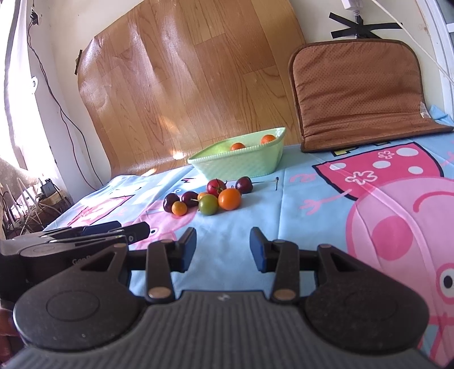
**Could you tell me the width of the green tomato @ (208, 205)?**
Approximately 26 mm.

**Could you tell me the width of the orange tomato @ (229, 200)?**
Approximately 29 mm.

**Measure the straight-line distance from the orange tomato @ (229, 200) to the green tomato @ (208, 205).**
Approximately 28 mm.

